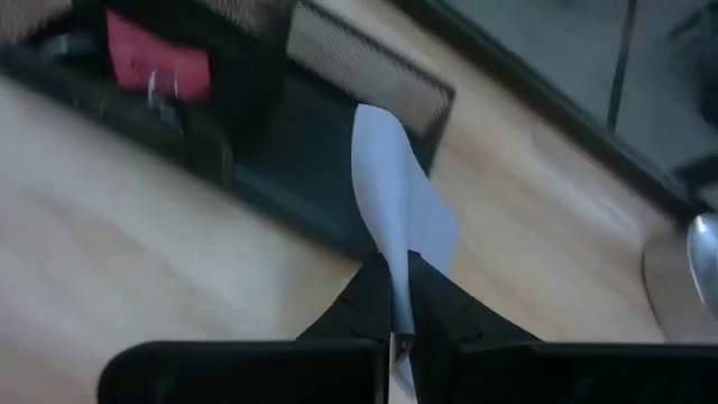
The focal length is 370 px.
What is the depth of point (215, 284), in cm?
16.6
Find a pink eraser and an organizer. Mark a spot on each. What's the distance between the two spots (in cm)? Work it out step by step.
Pink eraser: at (156, 62), depth ~ 18.3 cm
Organizer: at (337, 79), depth ~ 23.3 cm
Gap in the image plane ~ 8.9 cm
Depth gap = 23.3 - 18.3 = 5.0 cm
Distance = sqrt(gap in the image plane**2 + depth gap**2) = sqrt(8.9**2 + 5.0**2) = 10.2 cm
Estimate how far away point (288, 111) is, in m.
0.22
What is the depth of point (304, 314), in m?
0.17
